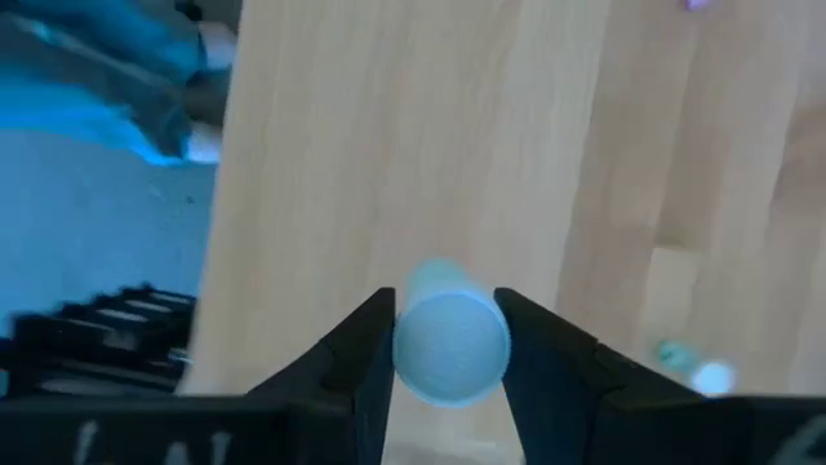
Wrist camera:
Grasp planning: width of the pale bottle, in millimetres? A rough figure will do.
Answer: 23 millimeters.
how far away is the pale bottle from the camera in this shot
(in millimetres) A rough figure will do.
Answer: 82 millimeters.
